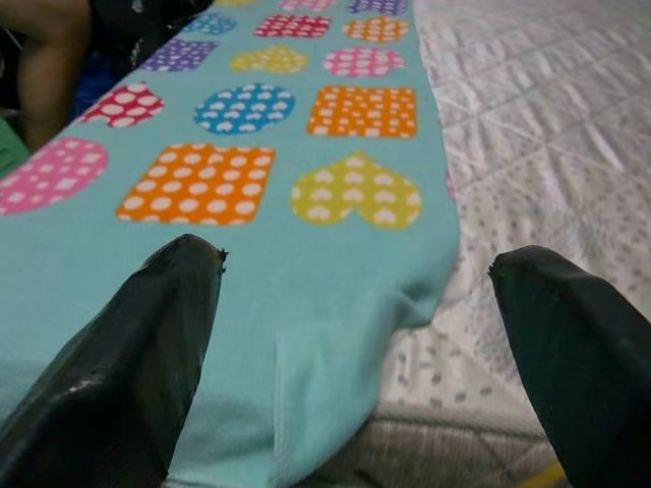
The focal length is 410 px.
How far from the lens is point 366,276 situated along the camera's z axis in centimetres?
33.5

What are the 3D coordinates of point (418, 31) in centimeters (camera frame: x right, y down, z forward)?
(17.9, -40.4, 80.0)

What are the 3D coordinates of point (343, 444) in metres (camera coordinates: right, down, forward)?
(0.010, 0.118, 0.240)

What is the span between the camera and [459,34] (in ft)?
2.59

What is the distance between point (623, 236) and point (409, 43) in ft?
1.71

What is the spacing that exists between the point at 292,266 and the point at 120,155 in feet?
0.91

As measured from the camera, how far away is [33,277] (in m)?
0.34

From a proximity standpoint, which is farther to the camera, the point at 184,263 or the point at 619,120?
the point at 619,120

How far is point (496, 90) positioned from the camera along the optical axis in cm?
60.3

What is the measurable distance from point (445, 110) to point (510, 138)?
0.10 m

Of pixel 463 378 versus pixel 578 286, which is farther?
pixel 463 378

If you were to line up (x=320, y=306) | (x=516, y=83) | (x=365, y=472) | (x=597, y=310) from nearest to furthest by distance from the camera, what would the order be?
(x=597, y=310), (x=365, y=472), (x=320, y=306), (x=516, y=83)

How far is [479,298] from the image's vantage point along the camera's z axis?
0.33 metres

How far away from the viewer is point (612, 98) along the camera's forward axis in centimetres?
57.8

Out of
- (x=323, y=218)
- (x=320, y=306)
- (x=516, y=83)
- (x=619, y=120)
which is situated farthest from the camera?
(x=516, y=83)

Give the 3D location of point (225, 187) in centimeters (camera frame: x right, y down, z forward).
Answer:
(-10.4, -5.5, 43.2)

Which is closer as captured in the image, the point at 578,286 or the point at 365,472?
the point at 578,286

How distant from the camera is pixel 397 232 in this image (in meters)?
0.38

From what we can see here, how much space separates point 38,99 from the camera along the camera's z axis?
0.91 meters

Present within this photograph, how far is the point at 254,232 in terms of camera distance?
37.9 cm

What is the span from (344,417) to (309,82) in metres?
0.51

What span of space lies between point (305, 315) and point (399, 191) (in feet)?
0.59

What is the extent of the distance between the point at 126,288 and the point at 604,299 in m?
0.08
